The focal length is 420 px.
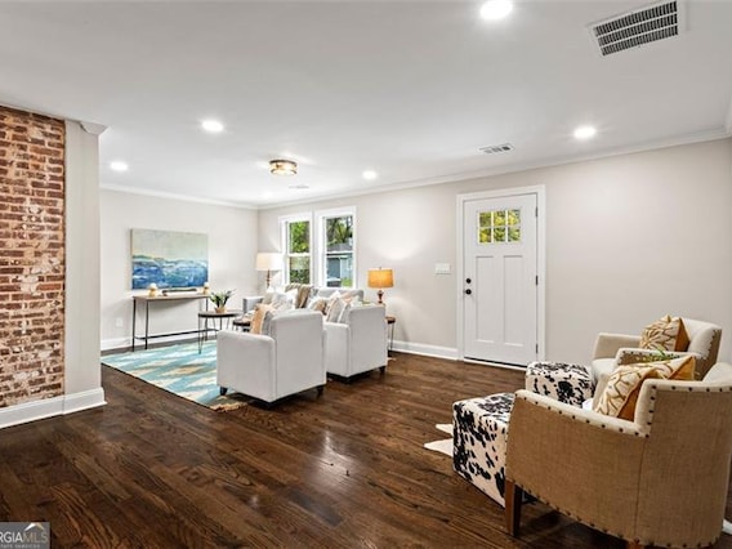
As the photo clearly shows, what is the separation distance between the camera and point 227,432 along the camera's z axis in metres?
3.05

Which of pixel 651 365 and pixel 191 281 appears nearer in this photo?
pixel 651 365

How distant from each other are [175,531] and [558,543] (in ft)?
5.58

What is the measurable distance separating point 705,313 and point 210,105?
467 cm

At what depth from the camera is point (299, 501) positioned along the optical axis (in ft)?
7.02

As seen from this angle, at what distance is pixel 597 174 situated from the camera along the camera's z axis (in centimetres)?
433

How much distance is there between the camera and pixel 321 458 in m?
2.63

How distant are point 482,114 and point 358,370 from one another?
2.75 metres

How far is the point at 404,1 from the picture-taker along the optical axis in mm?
1956

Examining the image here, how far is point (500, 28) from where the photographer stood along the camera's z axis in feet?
7.09

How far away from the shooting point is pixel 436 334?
5604mm

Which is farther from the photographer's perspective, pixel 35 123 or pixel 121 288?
pixel 121 288

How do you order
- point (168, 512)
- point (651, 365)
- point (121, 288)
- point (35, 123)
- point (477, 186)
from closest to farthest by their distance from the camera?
point (651, 365) < point (168, 512) < point (35, 123) < point (477, 186) < point (121, 288)

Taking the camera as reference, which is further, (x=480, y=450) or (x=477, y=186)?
(x=477, y=186)

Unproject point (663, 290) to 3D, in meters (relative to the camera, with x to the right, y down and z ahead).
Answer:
(2.88, 0.16, 3.93)

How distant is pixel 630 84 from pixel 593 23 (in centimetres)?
92

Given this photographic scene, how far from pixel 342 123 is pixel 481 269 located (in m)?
2.62

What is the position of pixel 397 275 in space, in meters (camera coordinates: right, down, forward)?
(0.46, 0.01, 6.03)

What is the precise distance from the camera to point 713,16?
202 centimetres

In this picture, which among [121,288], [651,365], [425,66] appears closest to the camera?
[651,365]

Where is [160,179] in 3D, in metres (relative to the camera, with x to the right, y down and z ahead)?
(-2.86, -1.32, 5.92)

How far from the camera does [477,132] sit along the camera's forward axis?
148 inches

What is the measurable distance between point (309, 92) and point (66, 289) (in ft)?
8.36
